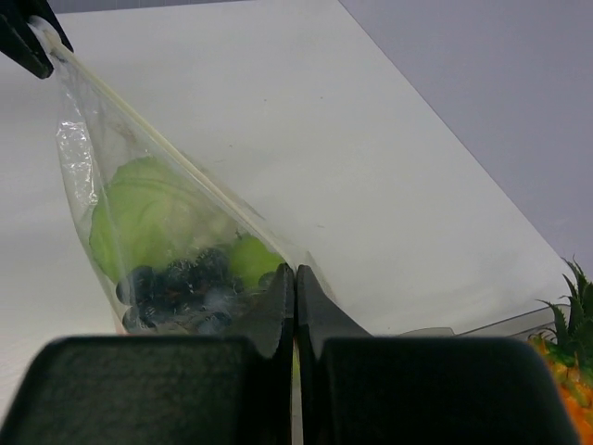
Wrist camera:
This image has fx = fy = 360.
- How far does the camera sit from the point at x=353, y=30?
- The distance between the lens and the point at x=353, y=30 is 27.3 in.
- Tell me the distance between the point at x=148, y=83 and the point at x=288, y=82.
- The vector from the point at x=148, y=83 to the point at x=288, y=82 has a length of 8.2 in.
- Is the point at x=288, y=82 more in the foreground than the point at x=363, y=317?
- No.
